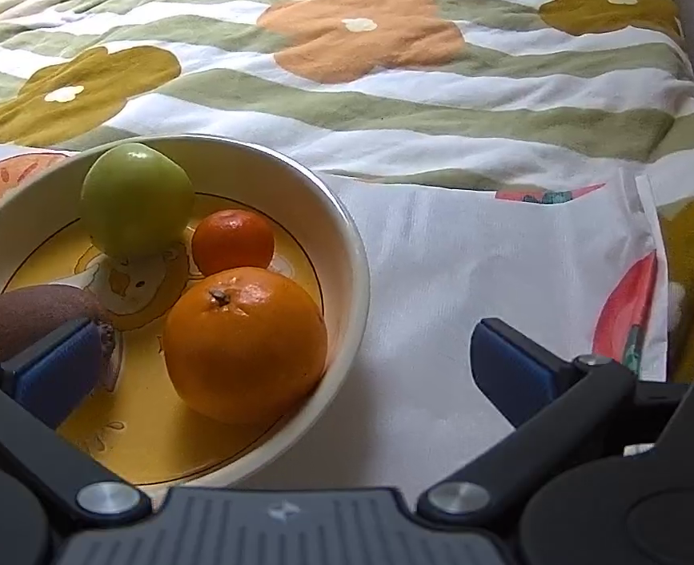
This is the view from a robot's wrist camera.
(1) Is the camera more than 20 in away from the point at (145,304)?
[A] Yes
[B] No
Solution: [B] No
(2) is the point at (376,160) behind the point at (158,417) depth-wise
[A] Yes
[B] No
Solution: [A] Yes
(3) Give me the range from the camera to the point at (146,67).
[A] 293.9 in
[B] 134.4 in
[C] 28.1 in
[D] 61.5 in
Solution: [C] 28.1 in
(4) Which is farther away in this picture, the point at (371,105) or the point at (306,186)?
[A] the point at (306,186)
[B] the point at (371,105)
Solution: [B] the point at (371,105)
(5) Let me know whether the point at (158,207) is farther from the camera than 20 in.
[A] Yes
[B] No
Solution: [B] No
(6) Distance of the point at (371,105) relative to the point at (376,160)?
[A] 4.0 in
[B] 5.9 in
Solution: [A] 4.0 in
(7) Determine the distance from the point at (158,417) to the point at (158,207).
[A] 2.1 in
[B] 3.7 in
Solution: [B] 3.7 in
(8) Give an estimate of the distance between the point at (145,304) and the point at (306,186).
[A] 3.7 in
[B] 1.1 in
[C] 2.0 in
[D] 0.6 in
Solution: [A] 3.7 in
